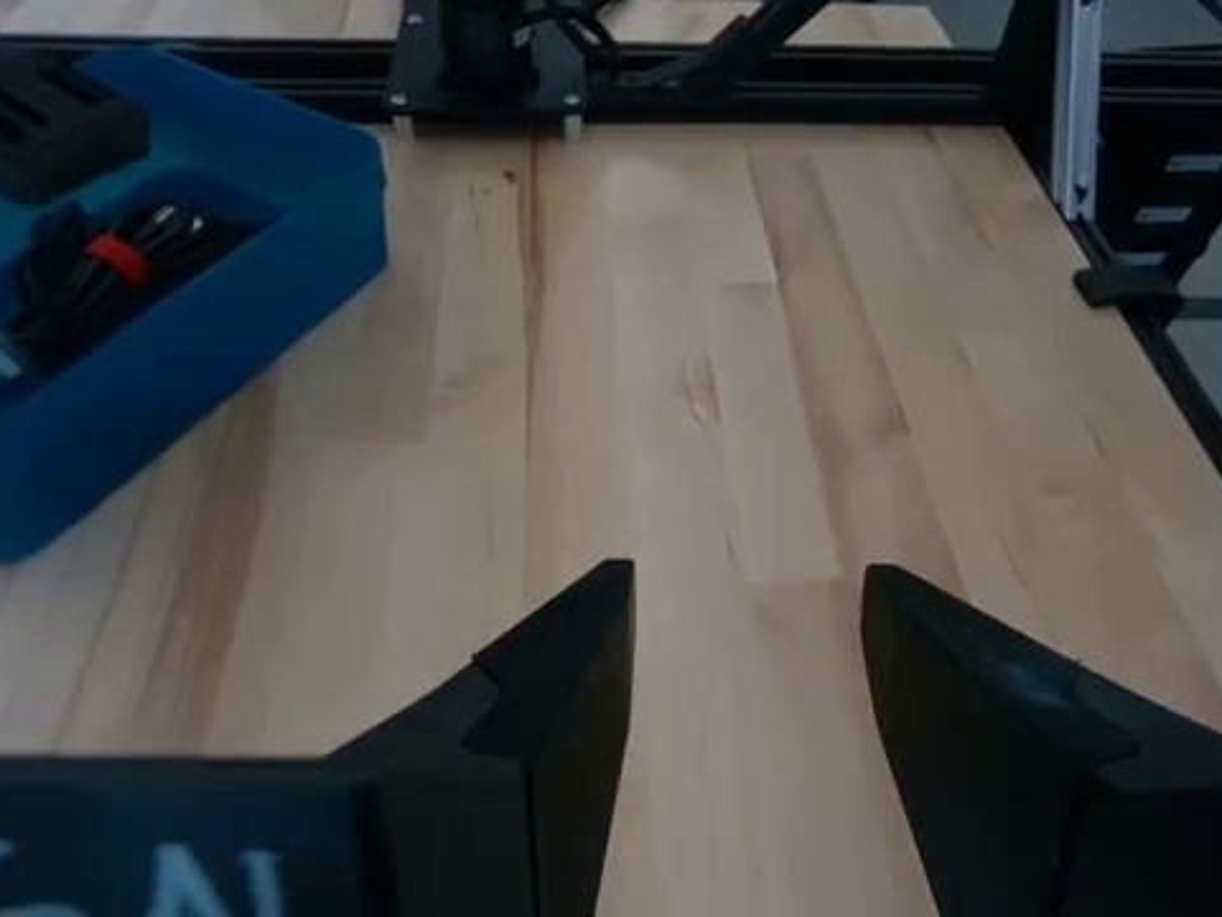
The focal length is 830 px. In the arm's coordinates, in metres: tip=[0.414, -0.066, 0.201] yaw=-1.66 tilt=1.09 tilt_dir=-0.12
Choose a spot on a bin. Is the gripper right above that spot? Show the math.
Bin: at (100, 434)
Spot straight below the gripper: below the picture
Offset right in the picture ≈ -0.243 m
Offset up in the picture ≈ 0.174 m
Picture right, in the arm's axes = (cos(yaw), sin(yaw)) = (cos(-1.66), sin(-1.66)) = (-0.089, -0.996)
Picture up, in the arm's axes = (-sin(yaw), cos(yaw)) = (0.996, -0.089)
Move = offset right × picture right + offset up × picture up = -0.243 × (-0.089, -0.996) + 0.174 × (0.996, -0.089) = (0.195, 0.227) m
New position = tip + move = (0.414, -0.066) + (0.195, 0.227) = (0.609, 0.161) m
Distance to move = √(0.195² + 0.227²) = 0.299 m
Lined up (within 0.02 m)? 0.299 ≥ 0.02, so no
